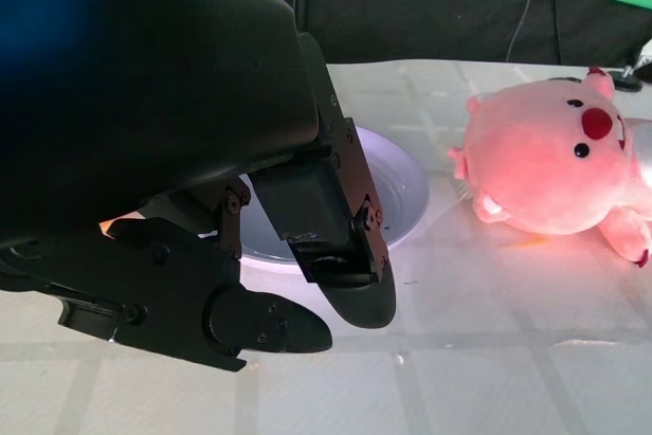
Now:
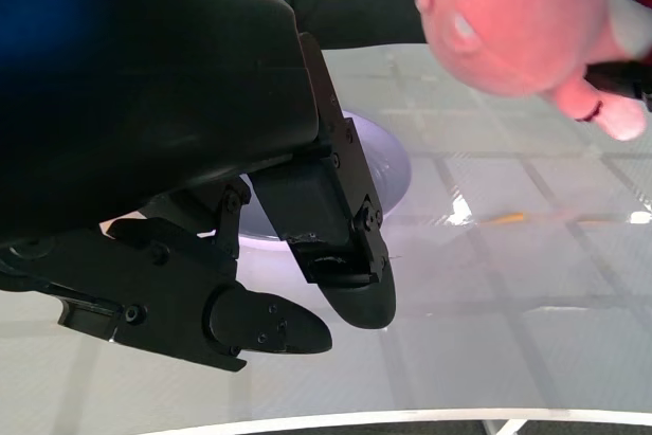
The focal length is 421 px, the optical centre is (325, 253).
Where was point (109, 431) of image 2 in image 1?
out of view
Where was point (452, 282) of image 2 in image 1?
[472, 310]
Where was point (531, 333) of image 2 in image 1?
[558, 370]
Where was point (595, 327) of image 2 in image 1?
[626, 364]
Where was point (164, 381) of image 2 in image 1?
[163, 415]
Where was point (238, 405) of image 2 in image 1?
out of view
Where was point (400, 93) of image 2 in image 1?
[415, 110]
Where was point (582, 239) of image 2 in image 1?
[608, 267]
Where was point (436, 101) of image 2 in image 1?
[452, 118]
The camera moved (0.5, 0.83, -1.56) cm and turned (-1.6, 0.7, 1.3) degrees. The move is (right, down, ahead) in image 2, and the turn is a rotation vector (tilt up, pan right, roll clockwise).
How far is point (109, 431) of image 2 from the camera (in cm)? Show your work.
Same point in image 1: out of view, so can't triangulate
Estimated depth: about 21.3 cm
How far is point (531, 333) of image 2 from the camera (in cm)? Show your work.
Same point in image 1: (558, 370)
Lens distortion: small
With the camera's turn undone = (558, 370) rotated by (1.6, -0.7, -1.3) degrees = (552, 352)
Disparity in x = 552 - 531 = 21 px
Pixels from centre = 552 - 325 = 227 px
Depth = (focal length * move right - pixels from centre * move ahead) / disparity = (421 * 0.5 - 227 * (-1.56)) / 21 = (210.5 - (-354.12)) / 21 = 564.62 / 21 = 26.9 cm
